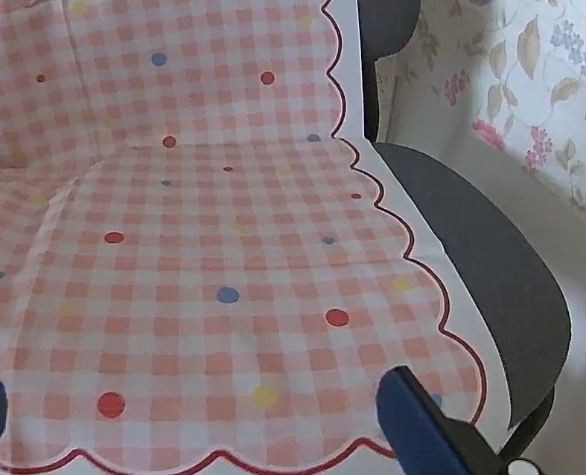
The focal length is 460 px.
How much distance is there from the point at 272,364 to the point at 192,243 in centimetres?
12.4

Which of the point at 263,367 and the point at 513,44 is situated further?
the point at 513,44

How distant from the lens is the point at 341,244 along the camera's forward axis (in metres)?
0.356

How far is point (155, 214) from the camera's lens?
1.200 feet

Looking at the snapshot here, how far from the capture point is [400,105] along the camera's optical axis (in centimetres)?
85.8

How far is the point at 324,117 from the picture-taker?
0.506 m

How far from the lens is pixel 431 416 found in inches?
3.56

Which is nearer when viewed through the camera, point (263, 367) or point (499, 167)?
point (263, 367)

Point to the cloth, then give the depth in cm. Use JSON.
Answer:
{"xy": [154, 233], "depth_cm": 34.4}

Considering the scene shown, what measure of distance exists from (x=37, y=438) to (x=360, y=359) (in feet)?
0.638

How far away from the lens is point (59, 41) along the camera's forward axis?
0.396 metres

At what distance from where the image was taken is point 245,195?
40.7cm

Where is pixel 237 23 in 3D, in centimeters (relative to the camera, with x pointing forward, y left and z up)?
(44.0, 4.8, 22.3)

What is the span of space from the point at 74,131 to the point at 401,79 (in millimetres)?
615

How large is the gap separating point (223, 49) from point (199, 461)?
0.394m

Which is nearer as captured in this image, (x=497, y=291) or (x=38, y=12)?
(x=497, y=291)

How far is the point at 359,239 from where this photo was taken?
0.363 metres

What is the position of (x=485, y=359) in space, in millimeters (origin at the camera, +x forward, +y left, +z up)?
(273, -128, -76)
